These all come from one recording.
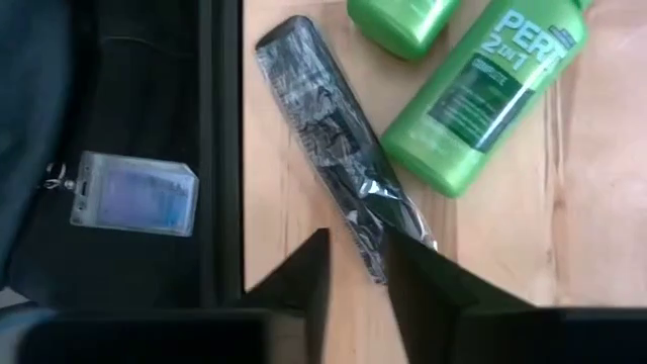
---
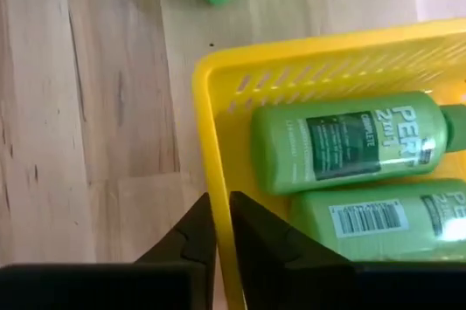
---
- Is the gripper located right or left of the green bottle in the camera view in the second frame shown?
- left
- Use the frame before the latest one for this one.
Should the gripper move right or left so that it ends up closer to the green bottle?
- right
